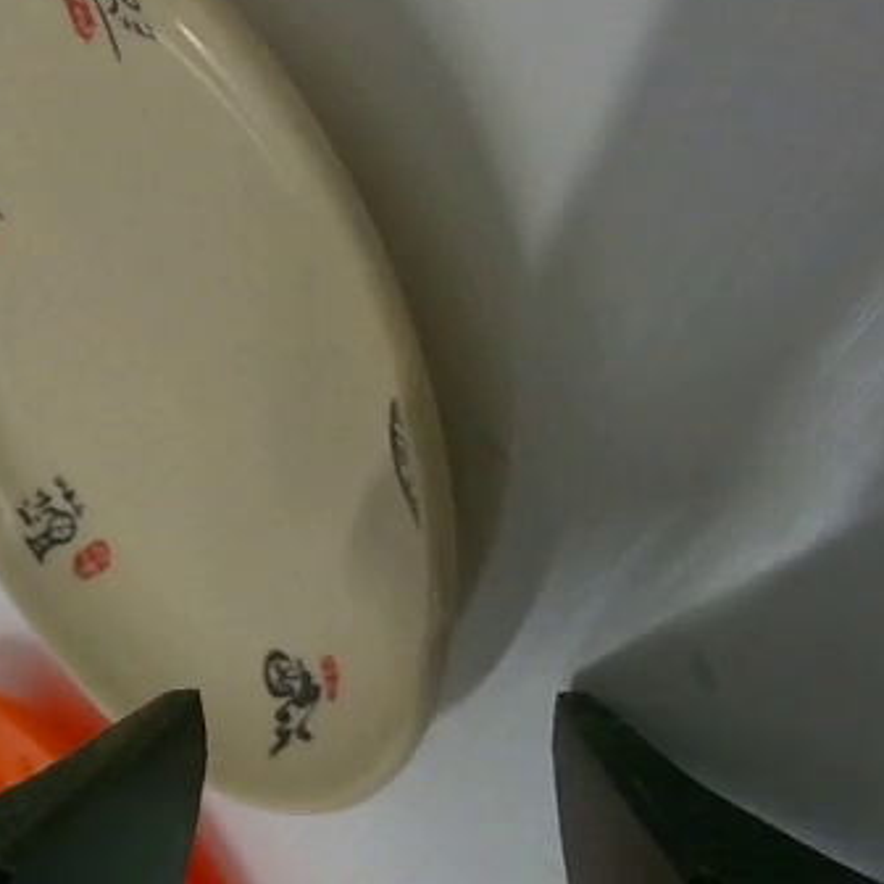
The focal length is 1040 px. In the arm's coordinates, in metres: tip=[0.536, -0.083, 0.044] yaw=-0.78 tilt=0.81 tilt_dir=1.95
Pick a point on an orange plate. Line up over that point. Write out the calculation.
Orange plate: pixel (1, 751)
Going straight down, the gripper lands at: (409, 696)
Gap right in the image ≈ -0.165 m
Gap up in the image ≈ -0.109 m
Image right, in the arm's axes = (cos(yaw), sin(yaw)) = (cos(-0.78), sin(-0.78)) = (0.711, -0.703)
Image up, in the arm's axes = (-sin(yaw), cos(yaw)) = (0.703, 0.711)
Move = gap right * image right + gap up * image up = -0.165 * (0.711, -0.703) + (-0.109) * (0.703, 0.711) = (-0.194, 0.038) m
Target = tip + move = (0.536, -0.083) + (-0.194, 0.038) = (0.342, -0.045) m
Distance to move = sqrt((-0.194)^2 + 0.038^2) = 0.198 m
Lined up before the move (within 0.02 m)? 0.198 >= 0.02, so no
